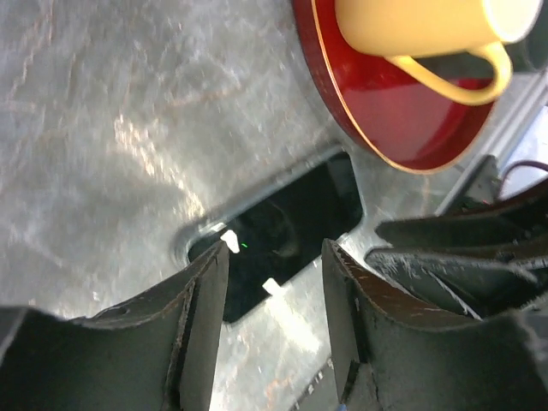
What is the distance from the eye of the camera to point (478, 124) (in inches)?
13.99

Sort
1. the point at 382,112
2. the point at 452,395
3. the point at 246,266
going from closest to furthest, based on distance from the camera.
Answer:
1. the point at 452,395
2. the point at 246,266
3. the point at 382,112

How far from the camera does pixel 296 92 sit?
23.2 cm

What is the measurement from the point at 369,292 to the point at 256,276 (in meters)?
0.147

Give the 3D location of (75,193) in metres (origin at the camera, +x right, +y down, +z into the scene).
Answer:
(-0.100, -0.007, 0.163)

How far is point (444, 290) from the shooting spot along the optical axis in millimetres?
206

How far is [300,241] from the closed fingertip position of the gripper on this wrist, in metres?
0.098

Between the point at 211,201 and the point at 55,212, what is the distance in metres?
0.082

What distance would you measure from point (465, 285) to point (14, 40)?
0.259 metres

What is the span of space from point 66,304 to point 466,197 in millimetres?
404

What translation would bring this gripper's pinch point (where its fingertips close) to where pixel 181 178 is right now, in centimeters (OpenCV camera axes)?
(-5.4, -3.5, 4.5)

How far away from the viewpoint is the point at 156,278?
0.194 meters

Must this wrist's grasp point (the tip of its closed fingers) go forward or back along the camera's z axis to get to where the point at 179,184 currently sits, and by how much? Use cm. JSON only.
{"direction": "forward", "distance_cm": 4.4}

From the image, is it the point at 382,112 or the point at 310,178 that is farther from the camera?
the point at 382,112

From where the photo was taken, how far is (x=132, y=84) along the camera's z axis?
6.67 inches

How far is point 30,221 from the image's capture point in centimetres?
15.4

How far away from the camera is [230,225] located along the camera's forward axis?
21.0 centimetres

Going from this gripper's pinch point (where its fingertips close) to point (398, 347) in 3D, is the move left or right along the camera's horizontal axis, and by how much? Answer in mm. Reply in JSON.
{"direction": "right", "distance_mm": 22}

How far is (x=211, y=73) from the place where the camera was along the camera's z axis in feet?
0.635

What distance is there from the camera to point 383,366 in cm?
6.5

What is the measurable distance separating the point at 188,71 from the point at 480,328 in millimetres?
187

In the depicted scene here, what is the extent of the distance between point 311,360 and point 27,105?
269 mm

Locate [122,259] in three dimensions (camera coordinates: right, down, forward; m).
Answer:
(-0.085, 0.028, 0.182)

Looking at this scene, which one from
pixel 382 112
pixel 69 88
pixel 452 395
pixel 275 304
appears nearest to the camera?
pixel 452 395

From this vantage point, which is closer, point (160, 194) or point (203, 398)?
point (203, 398)

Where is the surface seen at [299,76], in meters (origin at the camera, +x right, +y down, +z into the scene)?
(0.014, -0.090, 0.232)

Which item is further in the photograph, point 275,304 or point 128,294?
point 275,304
